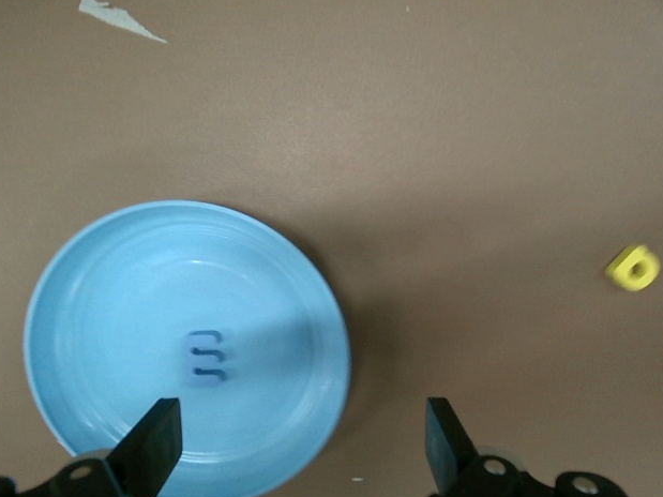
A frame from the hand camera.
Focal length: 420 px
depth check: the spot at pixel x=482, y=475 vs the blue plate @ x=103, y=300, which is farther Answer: blue plate @ x=103, y=300
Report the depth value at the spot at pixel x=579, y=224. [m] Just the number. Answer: 0.269
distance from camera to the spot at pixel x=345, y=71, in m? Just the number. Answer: 0.253
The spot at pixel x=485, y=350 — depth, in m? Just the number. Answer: 0.280
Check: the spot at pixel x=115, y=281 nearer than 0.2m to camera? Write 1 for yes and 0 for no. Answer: 0
